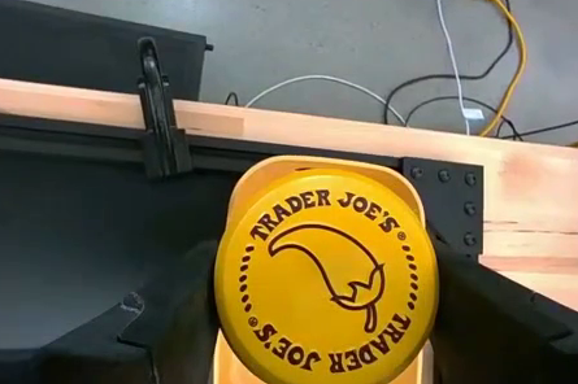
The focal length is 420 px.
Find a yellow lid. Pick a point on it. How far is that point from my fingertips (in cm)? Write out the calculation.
Where the fingertips would meet: pixel (329, 262), depth: about 10.9 cm
Yellow lid: pixel (325, 266), depth: about 8.9 cm
Forward = object depth - fingertip depth = 8.9 - 10.9 = -2.0 cm
Right of the fingertips: about -0.3 cm
Down from the fingertips: about -0.2 cm
Straight-line distance = sqrt(forward^2 + right^2 + down^2) = sqrt((-2.0)^2 + (-0.3)^2 + (-0.2)^2) = 2.0 cm
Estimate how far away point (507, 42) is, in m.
1.352
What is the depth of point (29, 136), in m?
0.228
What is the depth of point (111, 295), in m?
0.244
